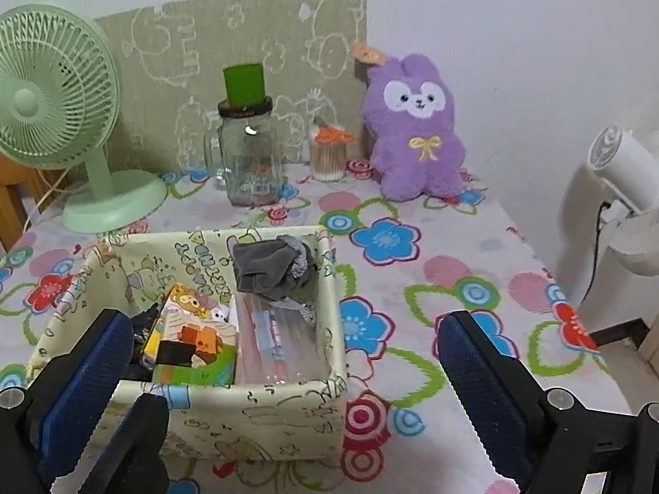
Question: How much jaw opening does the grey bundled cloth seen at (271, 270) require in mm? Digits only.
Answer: 57

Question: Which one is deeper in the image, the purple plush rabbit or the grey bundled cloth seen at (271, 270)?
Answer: purple plush rabbit

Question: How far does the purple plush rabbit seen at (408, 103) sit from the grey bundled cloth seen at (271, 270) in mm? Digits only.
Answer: 359

